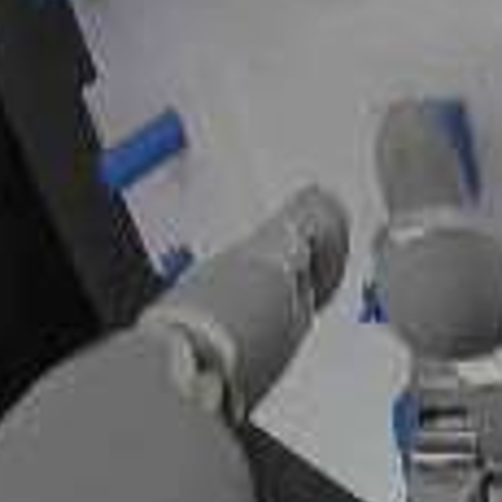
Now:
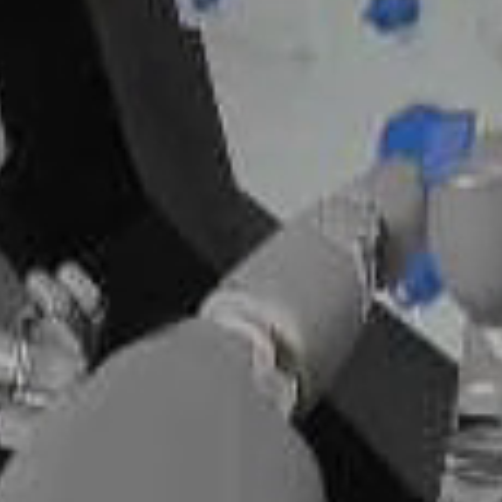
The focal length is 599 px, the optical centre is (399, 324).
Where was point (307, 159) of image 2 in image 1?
[315, 413]
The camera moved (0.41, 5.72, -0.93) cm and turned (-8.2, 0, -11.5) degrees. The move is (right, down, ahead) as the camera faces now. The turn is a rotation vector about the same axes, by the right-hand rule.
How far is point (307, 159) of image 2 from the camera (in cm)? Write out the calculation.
In image 1: (315, 413)
Lens distortion: too large to triangulate
Depth by eye ≈ 32.8 cm
